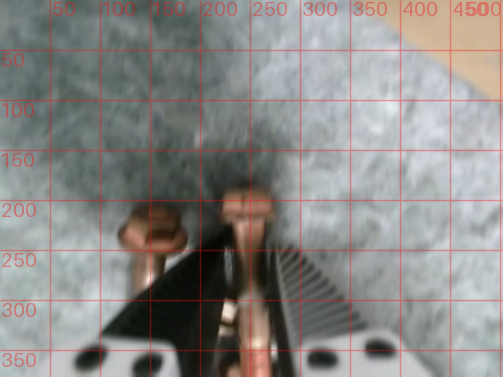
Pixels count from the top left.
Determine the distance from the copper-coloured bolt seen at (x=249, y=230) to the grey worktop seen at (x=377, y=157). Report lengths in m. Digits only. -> 0.048
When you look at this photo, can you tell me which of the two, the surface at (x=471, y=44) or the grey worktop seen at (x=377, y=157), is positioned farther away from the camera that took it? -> grey worktop seen at (x=377, y=157)
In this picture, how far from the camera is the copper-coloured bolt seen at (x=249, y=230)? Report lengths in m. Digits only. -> 0.105
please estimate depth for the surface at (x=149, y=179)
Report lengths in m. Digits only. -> 0.108
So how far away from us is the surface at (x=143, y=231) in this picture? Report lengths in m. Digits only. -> 0.100
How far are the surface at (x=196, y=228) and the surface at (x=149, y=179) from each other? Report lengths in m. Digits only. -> 0.022
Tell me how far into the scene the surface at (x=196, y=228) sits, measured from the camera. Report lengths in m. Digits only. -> 0.115
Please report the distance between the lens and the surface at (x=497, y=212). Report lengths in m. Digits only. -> 0.126
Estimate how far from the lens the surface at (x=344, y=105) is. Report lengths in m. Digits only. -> 0.109
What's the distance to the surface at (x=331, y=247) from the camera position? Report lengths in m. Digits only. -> 0.122
